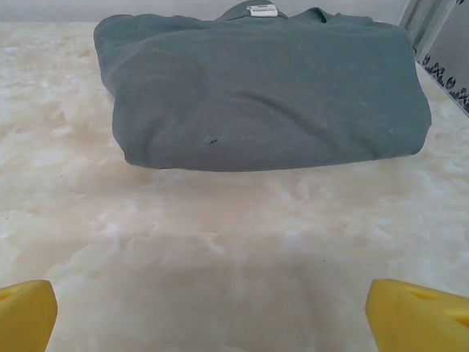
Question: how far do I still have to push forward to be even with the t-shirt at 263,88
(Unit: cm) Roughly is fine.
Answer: Approx. 16 centimeters.

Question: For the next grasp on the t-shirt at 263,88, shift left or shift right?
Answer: Right, that's it.

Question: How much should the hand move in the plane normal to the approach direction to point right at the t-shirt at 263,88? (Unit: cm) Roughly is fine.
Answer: You'd move 4 centimeters to the right and 3 centimeters up.

